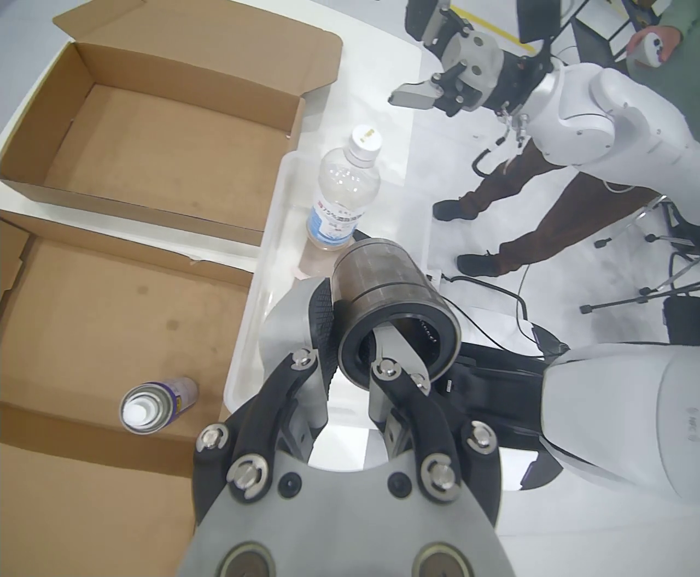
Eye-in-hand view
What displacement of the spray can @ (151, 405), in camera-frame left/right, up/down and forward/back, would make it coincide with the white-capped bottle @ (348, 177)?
Right 16.8 cm; up 21.2 cm; forward 4.4 cm
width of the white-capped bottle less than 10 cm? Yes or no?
Yes
